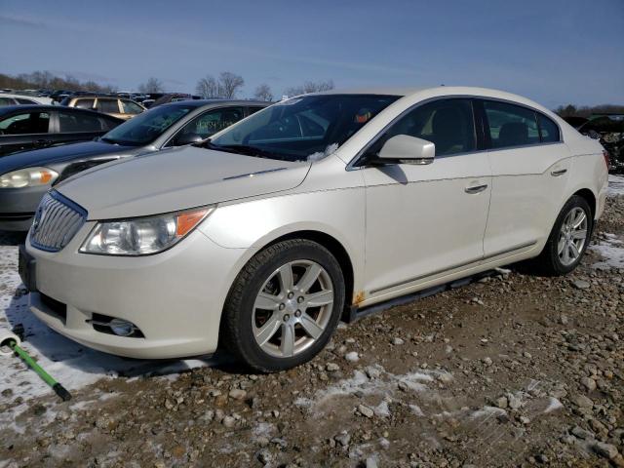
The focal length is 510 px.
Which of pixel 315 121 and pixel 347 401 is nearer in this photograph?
pixel 347 401

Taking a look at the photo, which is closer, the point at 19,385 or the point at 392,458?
the point at 392,458

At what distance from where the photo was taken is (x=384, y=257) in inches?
121

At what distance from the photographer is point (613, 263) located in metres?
5.01

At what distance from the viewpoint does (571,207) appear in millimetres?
4363

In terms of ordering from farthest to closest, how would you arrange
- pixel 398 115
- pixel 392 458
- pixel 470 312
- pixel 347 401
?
pixel 470 312 → pixel 398 115 → pixel 347 401 → pixel 392 458

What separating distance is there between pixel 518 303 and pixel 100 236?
3.09m

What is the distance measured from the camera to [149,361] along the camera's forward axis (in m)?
2.91

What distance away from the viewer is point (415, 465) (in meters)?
2.15

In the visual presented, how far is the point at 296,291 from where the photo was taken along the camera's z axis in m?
2.78

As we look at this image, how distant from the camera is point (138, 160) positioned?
332cm

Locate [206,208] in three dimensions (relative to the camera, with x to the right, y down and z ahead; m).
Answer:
(-0.51, -0.12, 2.44)

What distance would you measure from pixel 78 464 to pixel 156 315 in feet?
2.23

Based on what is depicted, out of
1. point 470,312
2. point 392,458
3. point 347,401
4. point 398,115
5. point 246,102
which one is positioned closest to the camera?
point 392,458

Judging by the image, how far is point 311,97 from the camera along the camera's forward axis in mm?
3936

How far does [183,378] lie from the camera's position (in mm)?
2783

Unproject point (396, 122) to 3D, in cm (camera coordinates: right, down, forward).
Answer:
(53, -70, 319)

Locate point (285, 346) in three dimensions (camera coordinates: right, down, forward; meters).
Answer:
(-0.15, 0.62, 2.80)

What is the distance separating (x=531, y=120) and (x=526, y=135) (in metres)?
0.20

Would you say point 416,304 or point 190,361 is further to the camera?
point 416,304

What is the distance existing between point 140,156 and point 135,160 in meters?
0.20

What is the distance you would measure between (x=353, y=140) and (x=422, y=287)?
1.10 m

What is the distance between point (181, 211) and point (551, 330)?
8.70 ft
